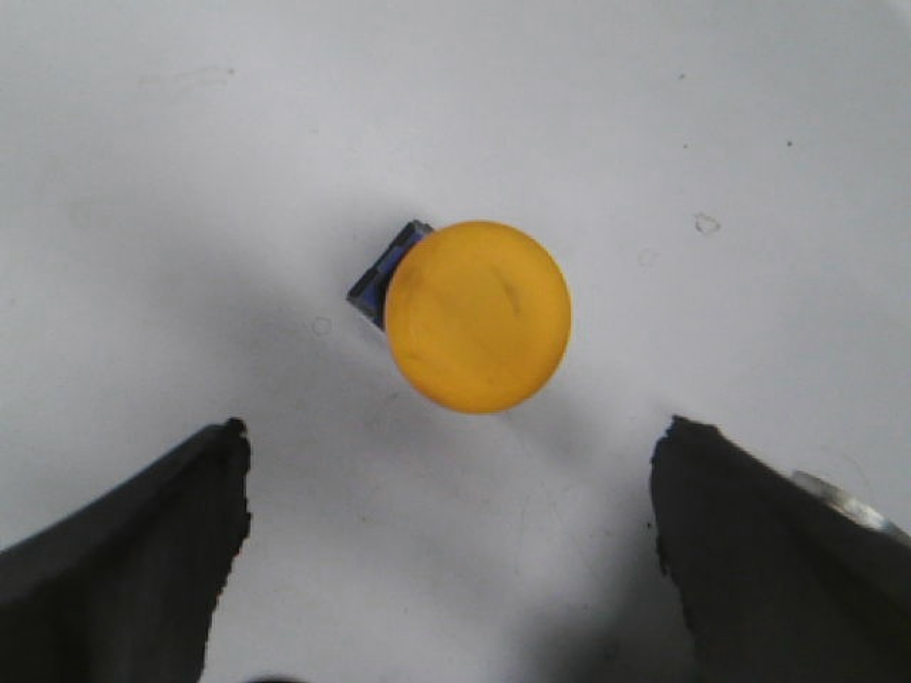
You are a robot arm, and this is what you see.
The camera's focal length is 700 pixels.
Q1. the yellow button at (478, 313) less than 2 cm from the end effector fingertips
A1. no

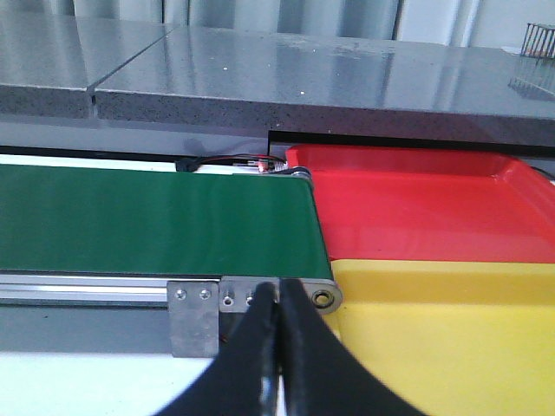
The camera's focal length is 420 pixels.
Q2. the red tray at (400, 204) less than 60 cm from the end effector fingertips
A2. yes

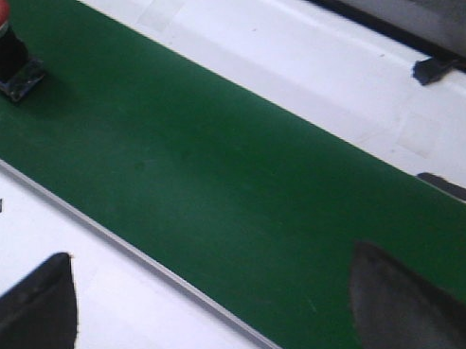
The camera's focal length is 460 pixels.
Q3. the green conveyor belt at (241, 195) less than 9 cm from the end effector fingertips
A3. no

